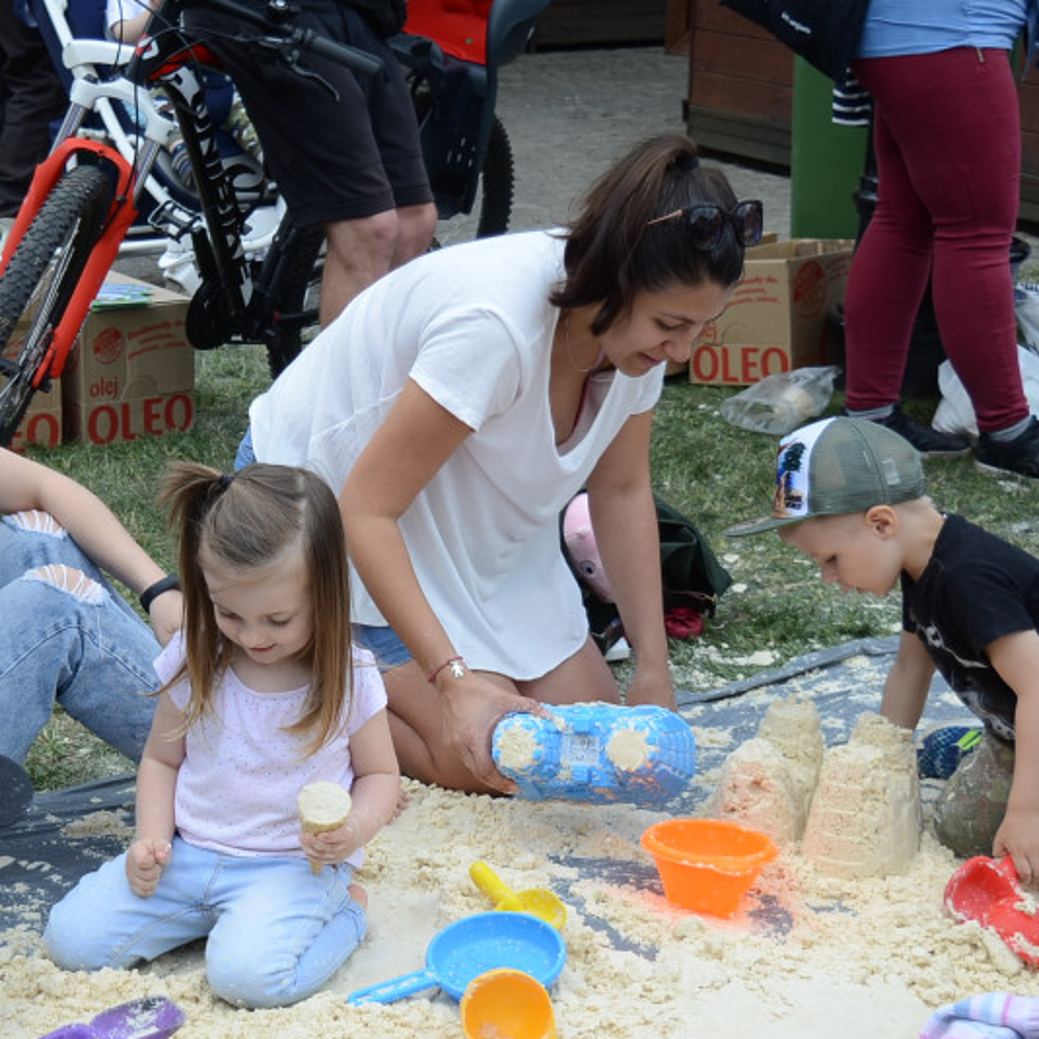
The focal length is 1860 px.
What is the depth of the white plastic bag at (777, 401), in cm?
521.1
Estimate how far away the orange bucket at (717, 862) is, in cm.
286.9
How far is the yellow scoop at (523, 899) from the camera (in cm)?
284.7
